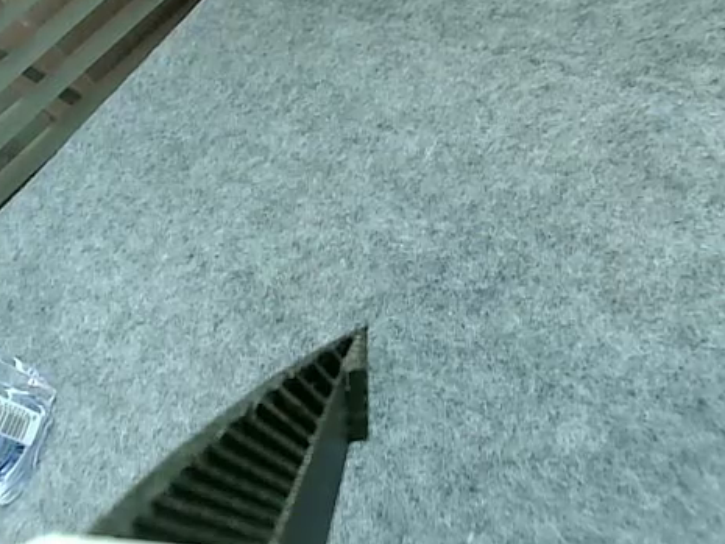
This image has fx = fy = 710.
Assess if the spot at (412, 331) is at a larger distance from the camera than the spot at (438, 35).
1: No 2: Yes
1

Find which of the spot at (368, 111) and the spot at (267, 452) lies farther from the camera.
1: the spot at (267, 452) 2: the spot at (368, 111)
2

Given 7 cm, is the spot at (476, 482) nearer the camera than that?
1: No 2: Yes
1

please estimate depth for the spot at (435, 77)
1: 12.4 cm 2: 26.6 cm
2

The spot at (476, 482) to the spot at (412, 331), how far?
1: 20.4 cm 2: 7.7 cm 3: 4.7 cm 4: 12.6 cm
3

